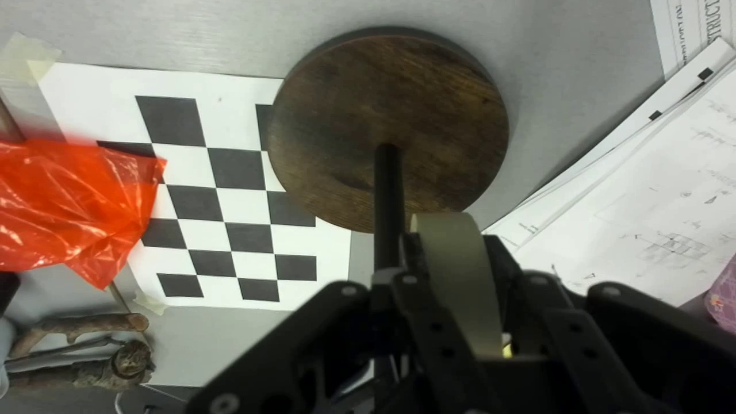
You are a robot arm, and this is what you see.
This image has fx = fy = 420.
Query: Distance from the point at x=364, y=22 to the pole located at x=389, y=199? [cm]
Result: 10.7cm
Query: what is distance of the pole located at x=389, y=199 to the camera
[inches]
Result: 10.0in
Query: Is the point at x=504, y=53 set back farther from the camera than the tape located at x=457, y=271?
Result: yes
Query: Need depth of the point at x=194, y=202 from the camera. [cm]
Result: 35.8cm
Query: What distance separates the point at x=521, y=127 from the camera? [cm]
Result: 30.0cm
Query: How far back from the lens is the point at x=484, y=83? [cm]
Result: 26.1cm
